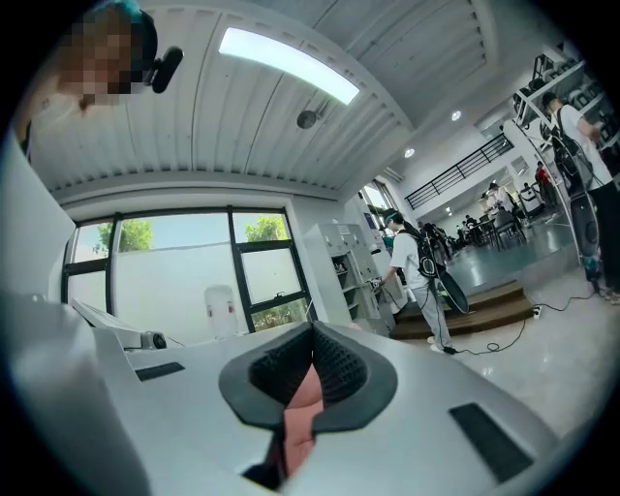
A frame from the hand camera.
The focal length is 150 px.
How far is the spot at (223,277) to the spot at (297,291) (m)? Between the spot at (223,277) and the spot at (297,291), the distance is 1.09 m.
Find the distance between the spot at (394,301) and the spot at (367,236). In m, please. The estimated distance from the spot at (367,236) to the spot at (394,301) is 1.58 m.
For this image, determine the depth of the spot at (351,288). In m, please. The distance between the lens and the spot at (351,288) is 1.79 m.
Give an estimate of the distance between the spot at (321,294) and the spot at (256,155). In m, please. The distance of the spot at (321,294) from the spot at (256,155) is about 2.14 m.
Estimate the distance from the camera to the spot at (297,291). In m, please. The z-distance from the camera to the spot at (297,291) is 2.21 m.
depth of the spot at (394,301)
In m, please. Along the camera's viewing axis, the spot at (394,301) is 2.10 m out.
